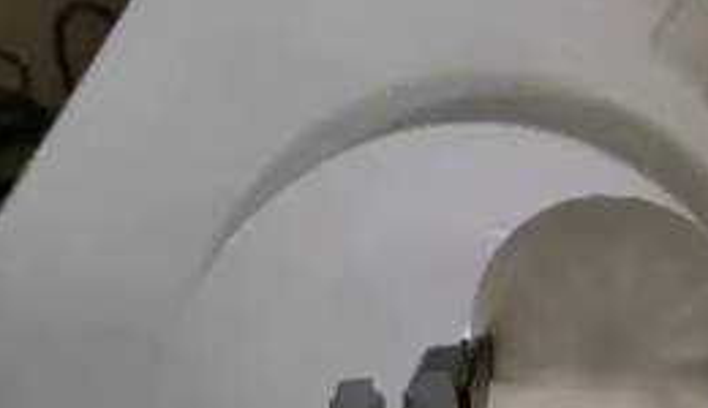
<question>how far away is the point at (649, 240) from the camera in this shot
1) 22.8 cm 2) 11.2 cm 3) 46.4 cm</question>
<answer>1)</answer>
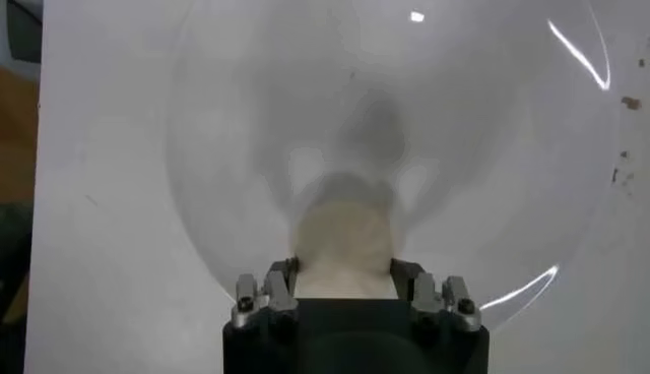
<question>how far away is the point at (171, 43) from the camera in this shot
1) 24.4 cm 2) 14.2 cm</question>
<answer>1)</answer>
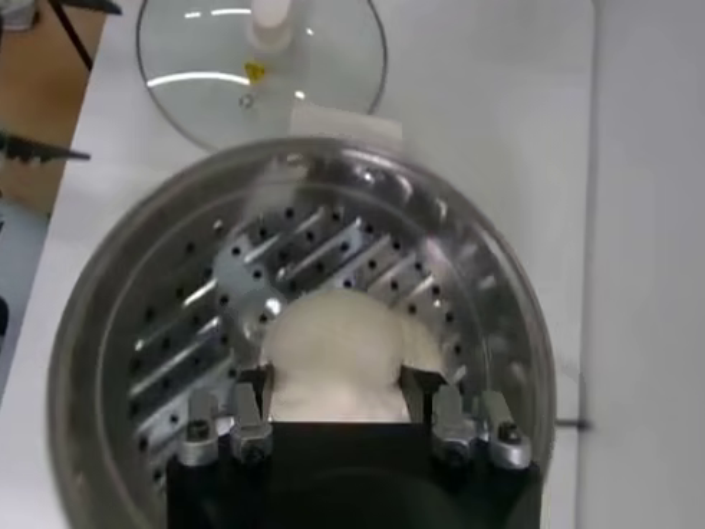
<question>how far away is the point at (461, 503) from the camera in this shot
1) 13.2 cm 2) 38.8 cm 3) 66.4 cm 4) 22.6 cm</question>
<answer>1)</answer>
